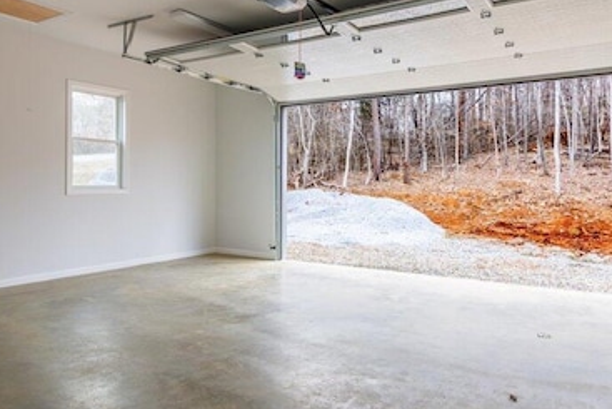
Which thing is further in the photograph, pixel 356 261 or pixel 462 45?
pixel 356 261

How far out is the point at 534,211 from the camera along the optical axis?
7.87m

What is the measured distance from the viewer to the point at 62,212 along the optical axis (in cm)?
634

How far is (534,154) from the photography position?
806 centimetres

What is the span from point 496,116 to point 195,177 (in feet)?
17.6

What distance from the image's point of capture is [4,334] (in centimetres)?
402

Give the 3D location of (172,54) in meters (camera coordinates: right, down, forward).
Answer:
(-1.46, -1.66, 5.31)

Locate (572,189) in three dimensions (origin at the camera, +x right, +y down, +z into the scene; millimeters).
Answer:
(4326, -250, 7635)

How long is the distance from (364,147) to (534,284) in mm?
4410

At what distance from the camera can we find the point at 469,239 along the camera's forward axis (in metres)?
8.24

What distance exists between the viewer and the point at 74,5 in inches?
189

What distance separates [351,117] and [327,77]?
336 cm

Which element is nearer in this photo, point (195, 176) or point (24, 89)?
point (24, 89)

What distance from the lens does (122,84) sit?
6.92 meters

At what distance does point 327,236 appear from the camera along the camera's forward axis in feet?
29.1

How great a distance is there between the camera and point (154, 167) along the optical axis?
7.45m

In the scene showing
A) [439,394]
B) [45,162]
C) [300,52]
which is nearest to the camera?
[439,394]

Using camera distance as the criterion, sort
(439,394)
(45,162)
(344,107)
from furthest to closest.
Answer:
(344,107) > (45,162) > (439,394)

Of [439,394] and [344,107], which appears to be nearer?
[439,394]

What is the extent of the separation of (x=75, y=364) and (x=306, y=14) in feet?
11.9

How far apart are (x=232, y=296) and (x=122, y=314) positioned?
1.18 meters

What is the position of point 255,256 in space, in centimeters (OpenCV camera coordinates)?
(-81, 85, 801)

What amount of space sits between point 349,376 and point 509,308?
2.41 m
